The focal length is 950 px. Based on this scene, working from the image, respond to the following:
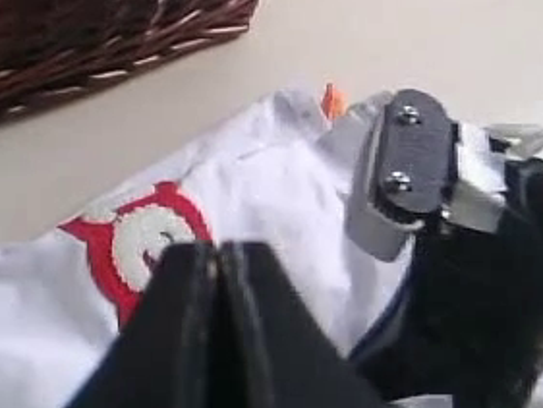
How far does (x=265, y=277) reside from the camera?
10.7 centimetres

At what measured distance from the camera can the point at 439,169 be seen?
41.1 centimetres

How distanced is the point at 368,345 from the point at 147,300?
366 millimetres

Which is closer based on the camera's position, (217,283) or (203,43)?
(217,283)

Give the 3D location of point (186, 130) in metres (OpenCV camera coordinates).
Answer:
(-0.052, -0.045, 0.585)

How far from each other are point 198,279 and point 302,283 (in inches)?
15.63

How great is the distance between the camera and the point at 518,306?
40.8 centimetres

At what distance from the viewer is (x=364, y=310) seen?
0.50m

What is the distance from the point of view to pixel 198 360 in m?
0.09

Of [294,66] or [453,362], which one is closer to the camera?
[453,362]

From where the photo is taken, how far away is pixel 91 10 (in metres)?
0.54

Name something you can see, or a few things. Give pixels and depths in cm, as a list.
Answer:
- lettering [145,238]: 48.2 cm
- shirt [22,314]: 45.4 cm

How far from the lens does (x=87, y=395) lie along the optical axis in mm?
84

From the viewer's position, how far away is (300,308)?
0.328 ft

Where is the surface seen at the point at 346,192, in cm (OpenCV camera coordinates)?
(4.4, -0.7, 56.1)

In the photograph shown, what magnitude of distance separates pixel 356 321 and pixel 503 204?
121 mm

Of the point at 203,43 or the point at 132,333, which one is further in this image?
the point at 203,43

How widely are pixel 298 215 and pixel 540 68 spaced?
0.30 meters
